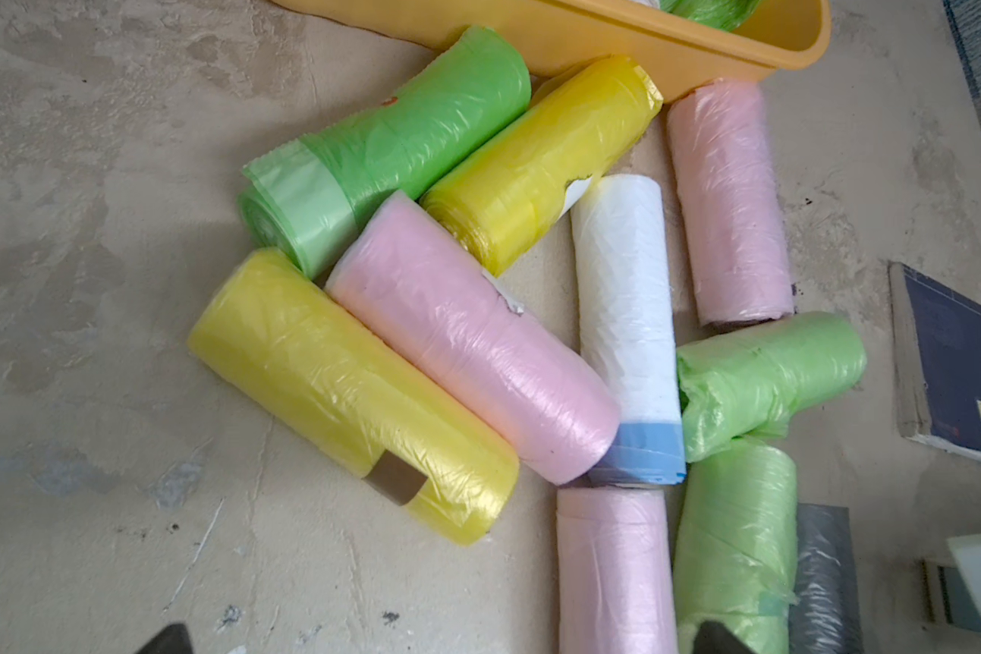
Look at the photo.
Q: To touch the bright green roll at (760,372), would the camera have to travel farther than the yellow roll at (275,338) is from it?
A: yes
Q: Turned upside down, would this picture show the bright green roll at (760,372) on the gripper's right?
A: no
Q: If the camera's far clipping plane were pulled steadily inward, which of the bright green roll at (760,372) or the yellow roll at (275,338) would get clipped first?
A: the bright green roll
Q: From the camera's view, would pushing the yellow roll at (275,338) on its left side make it slide toward the bright green roll at (760,372)?
A: yes
